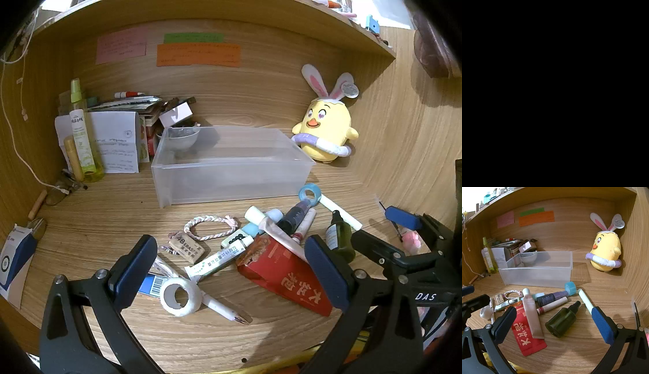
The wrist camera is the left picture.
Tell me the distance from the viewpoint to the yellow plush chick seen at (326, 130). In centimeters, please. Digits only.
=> 37.1
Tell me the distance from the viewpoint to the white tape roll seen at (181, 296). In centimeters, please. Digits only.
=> 15.9
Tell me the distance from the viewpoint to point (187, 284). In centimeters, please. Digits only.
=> 14.3
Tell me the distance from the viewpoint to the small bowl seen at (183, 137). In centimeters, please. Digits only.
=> 36.0
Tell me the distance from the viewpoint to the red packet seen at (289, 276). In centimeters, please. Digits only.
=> 17.5
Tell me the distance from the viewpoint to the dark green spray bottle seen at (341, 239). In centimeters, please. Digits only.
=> 19.5
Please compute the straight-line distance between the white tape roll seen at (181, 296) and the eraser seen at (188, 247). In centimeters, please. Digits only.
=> 6.1
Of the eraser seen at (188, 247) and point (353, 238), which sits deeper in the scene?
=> eraser seen at (188, 247)
